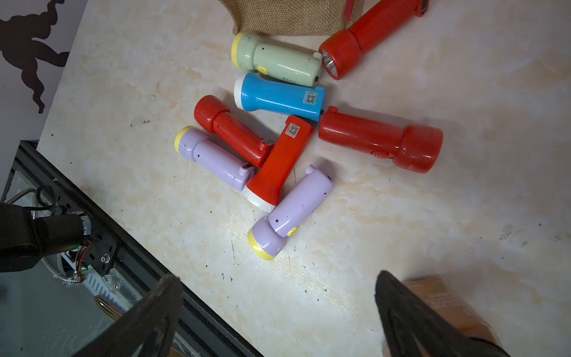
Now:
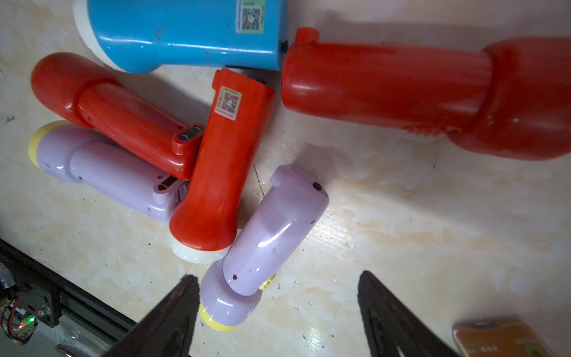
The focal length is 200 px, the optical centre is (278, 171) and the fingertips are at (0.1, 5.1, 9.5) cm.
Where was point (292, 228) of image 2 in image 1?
[314, 194]
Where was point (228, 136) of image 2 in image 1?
[289, 145]
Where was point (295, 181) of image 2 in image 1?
[319, 171]
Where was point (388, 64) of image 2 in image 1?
[367, 126]
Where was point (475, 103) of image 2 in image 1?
[397, 145]
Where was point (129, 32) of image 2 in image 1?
[255, 94]
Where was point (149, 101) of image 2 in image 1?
[246, 124]
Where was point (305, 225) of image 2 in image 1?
[321, 194]
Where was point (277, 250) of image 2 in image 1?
[304, 205]
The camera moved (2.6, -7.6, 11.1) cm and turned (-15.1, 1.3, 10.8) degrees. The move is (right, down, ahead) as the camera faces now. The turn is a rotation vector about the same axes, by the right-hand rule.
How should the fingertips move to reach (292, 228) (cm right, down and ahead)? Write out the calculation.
Match in image 1: (314, 194)
Lens distortion: small
Corrected for the turn = (314, 194) rotated by (15.1, -1.3, -10.8) degrees = (308, 134)
Parallax in y = 134 - 228 = -94 px
Pixels from centre = 134 - 171 = -37 px
Depth = (focal length × move down - pixels from centre × move ahead) / parallax = (200 × (-7.6) - (-37) × 11.1) / (-94) = (-1520 - (-410.7)) / (-94) = -1109.3 / (-94) = 11.8 cm
Right of the camera ≈ 0.9 cm
Down from the camera ≈ 3.1 cm
Offset = (right, down, depth) - fingertips = (0.9, 3.1, 11.8) - (0.1, 5.1, 9.5) = (0.8, -2.0, 2.3) cm
Between the fingers? no
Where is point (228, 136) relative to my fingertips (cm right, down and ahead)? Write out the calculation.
Match in image 1: (289, 145)
Lens distortion: small
Corrected for the turn = (289, 145) rotated by (15.1, -1.3, -10.8) degrees = (274, 87)
Parallax in y = 87 - 136 = -49 px
Pixels from centre = 87 - 171 = -84 px
Depth = (focal length × move down - pixels from centre × move ahead) / parallax = (200 × (-7.6) - (-84) × 11.1) / (-49) = (-1520 - (-932.4)) / (-49) = -587.6 / (-49) = 12.0 cm
Right of the camera = (x - centre x) × depth / focal length = (228 - 278) × 12.0 / 200 = -3.0 cm
Down from the camera = (y - centre y) × depth / focal length = (136 - 171) × 12.0 / 200 = -2.1 cm
Offset = (right, down, depth) - fingertips = (-3.0, -2.1, 12.0) - (0.1, 5.1, 9.5) = (-3.1, -7.2, 2.5) cm
Between the fingers? no
